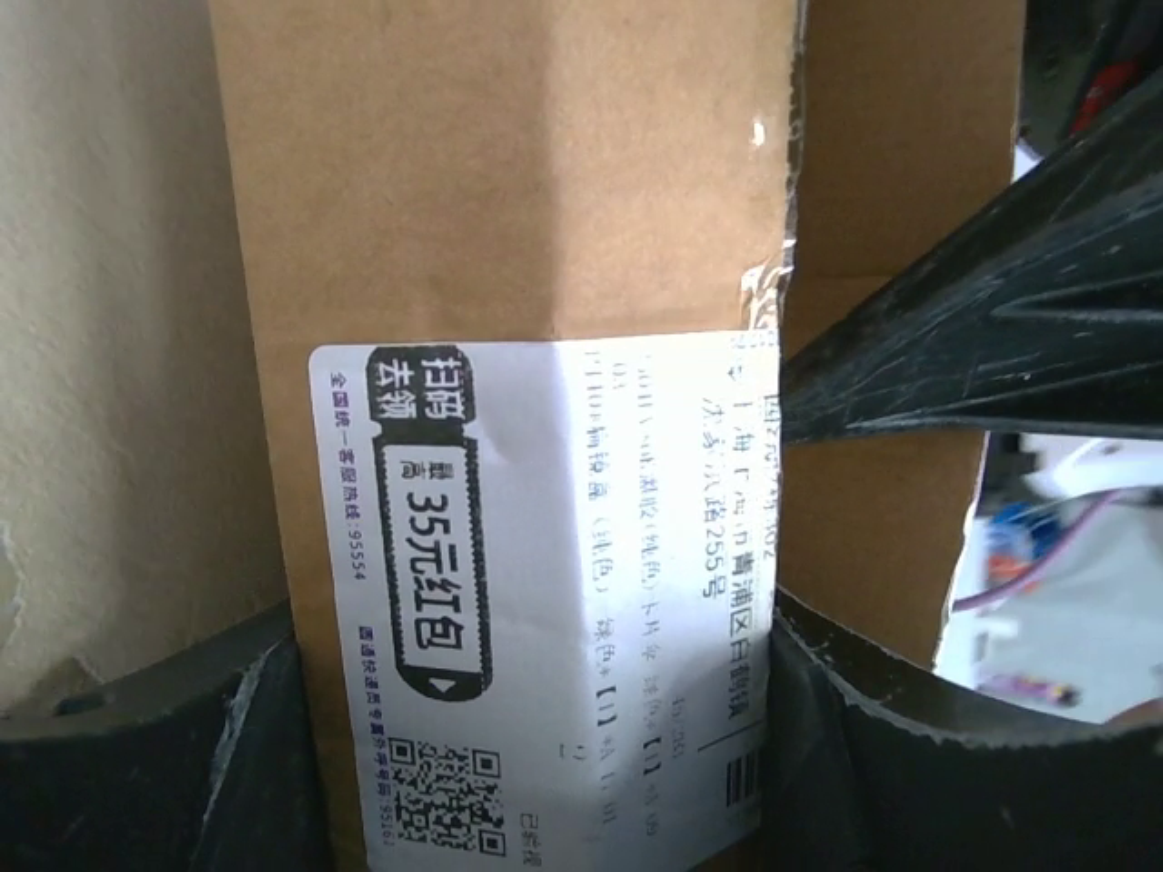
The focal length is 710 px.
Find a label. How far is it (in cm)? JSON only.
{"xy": [551, 509], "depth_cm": 7.9}
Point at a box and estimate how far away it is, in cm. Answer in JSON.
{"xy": [515, 173], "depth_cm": 7.3}
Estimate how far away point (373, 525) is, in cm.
8.6
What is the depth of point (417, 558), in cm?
8.5
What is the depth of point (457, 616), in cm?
8.4
